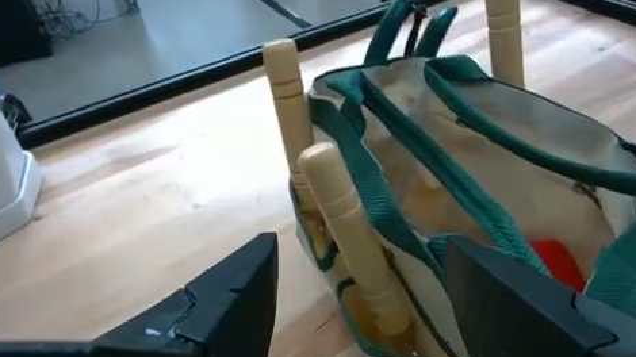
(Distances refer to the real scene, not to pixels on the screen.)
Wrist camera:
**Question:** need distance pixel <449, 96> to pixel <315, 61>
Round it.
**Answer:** ~37 cm

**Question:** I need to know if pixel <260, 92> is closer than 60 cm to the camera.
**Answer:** Yes

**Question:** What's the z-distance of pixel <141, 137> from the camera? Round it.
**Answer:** ~46 cm

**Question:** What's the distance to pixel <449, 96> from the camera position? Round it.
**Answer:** ~22 cm

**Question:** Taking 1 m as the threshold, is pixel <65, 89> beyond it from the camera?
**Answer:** Yes

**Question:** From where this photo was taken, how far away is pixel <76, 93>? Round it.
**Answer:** ~218 cm

